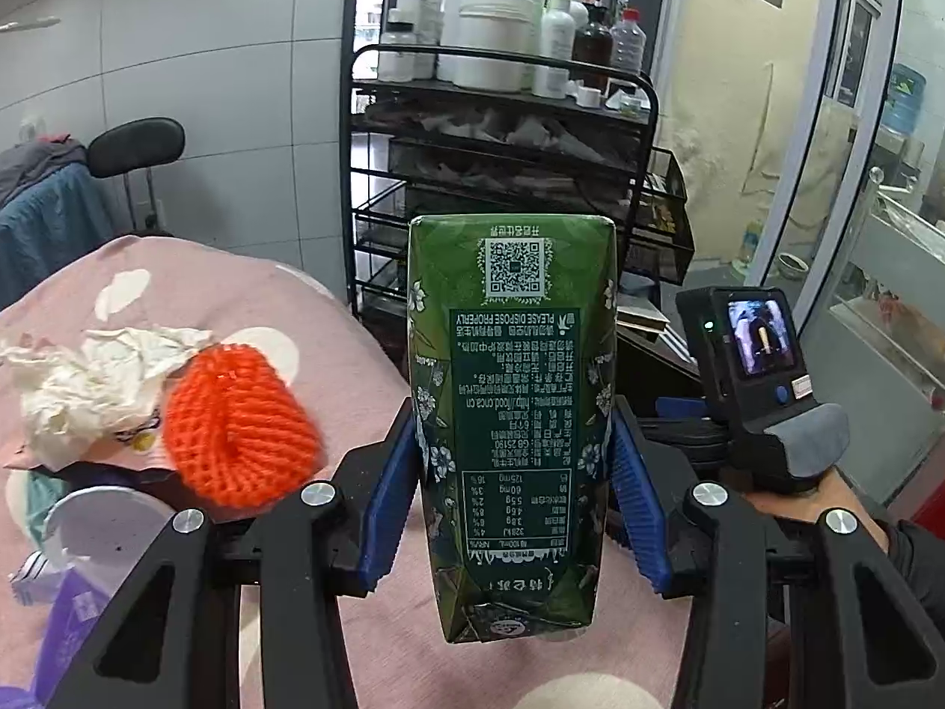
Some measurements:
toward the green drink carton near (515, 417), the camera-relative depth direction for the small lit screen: closer
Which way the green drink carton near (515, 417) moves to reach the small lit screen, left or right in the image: right.
